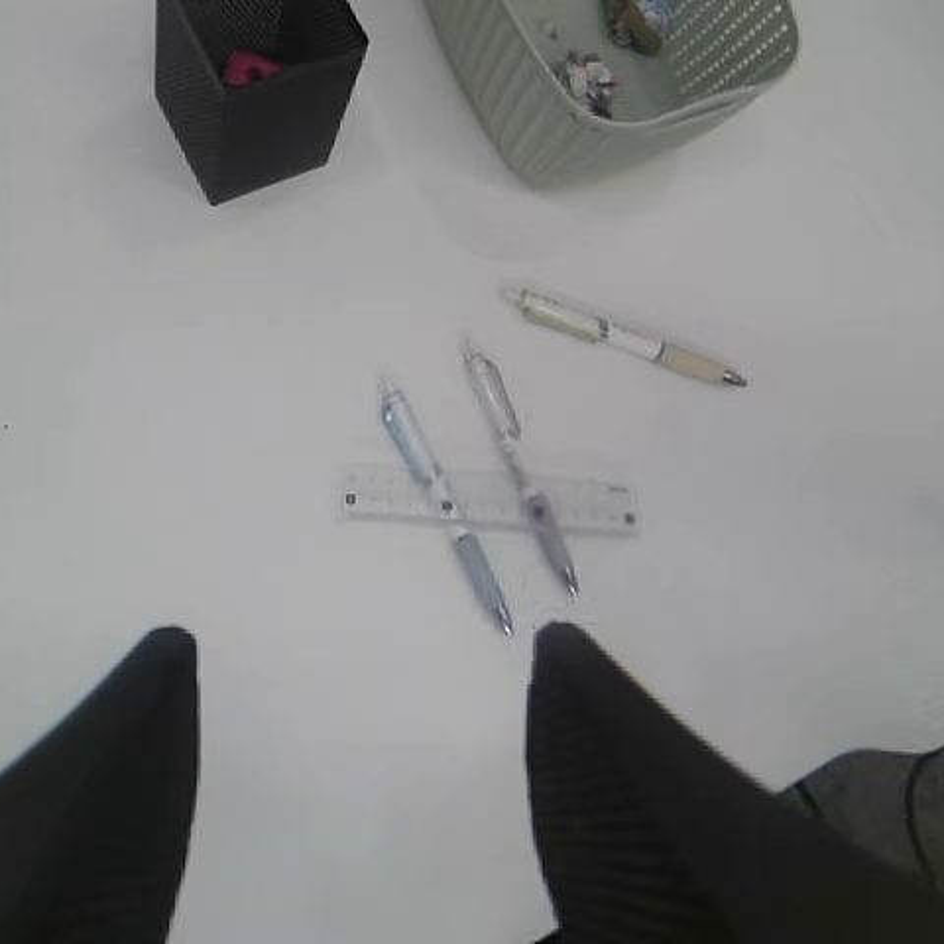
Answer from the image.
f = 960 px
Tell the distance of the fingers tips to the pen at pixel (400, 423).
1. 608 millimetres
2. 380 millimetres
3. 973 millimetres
2
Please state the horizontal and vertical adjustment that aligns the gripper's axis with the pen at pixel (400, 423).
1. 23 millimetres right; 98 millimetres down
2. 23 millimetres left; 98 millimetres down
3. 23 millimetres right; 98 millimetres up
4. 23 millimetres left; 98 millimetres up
1
